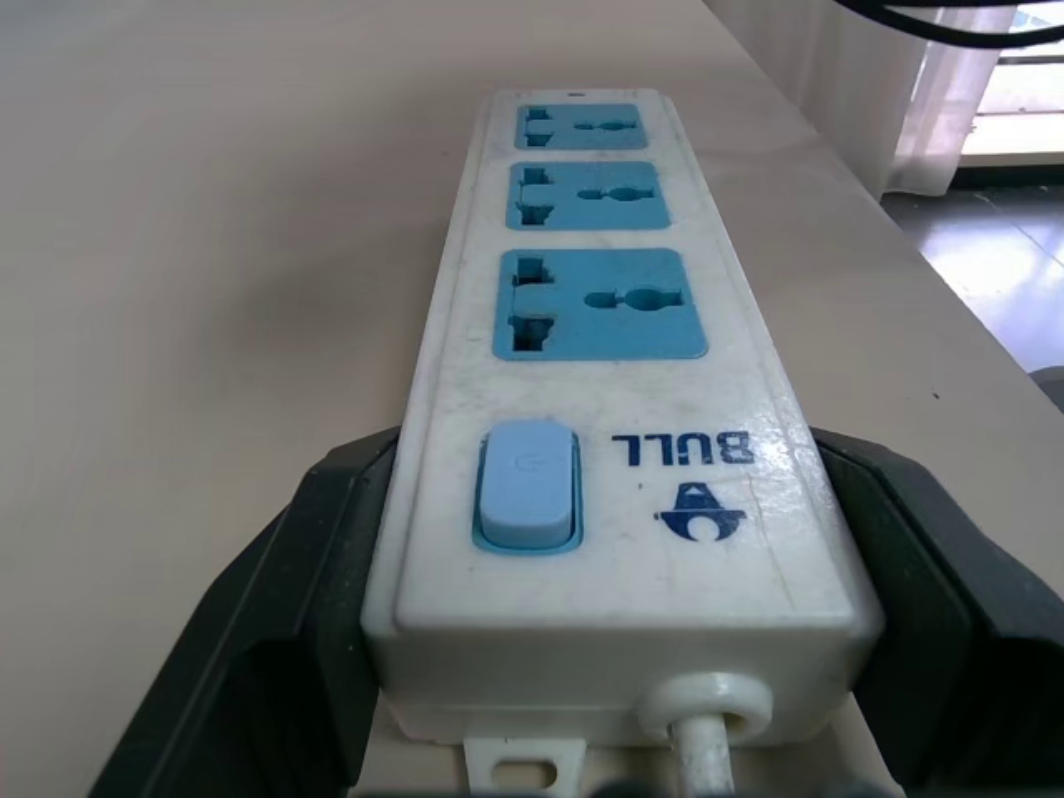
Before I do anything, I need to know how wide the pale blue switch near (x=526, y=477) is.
0.4 inches
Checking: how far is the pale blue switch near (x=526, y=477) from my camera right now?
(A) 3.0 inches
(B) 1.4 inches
(A)
